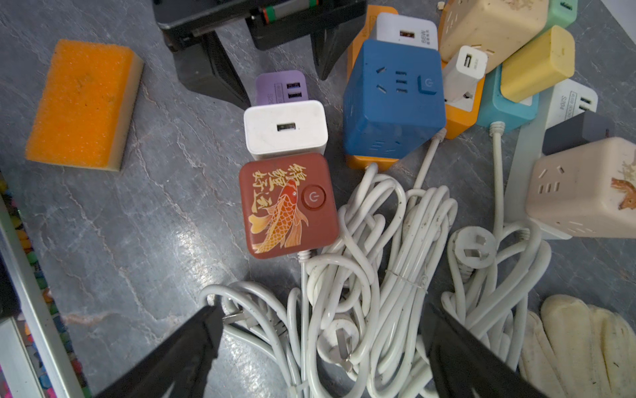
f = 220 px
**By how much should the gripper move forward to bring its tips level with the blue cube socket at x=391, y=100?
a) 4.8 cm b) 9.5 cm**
b

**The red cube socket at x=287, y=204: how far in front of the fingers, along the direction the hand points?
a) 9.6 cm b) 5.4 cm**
b

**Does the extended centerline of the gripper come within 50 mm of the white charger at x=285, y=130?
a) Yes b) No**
b

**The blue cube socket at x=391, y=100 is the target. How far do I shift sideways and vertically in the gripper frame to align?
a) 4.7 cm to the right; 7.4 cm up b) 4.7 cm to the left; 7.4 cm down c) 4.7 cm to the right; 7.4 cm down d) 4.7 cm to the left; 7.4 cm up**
a

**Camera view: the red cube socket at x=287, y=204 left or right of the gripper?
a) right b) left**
b

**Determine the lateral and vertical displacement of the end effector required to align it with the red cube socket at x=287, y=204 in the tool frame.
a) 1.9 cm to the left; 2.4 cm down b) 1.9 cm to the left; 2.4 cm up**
b

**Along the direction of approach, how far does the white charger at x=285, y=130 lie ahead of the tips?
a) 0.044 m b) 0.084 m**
b

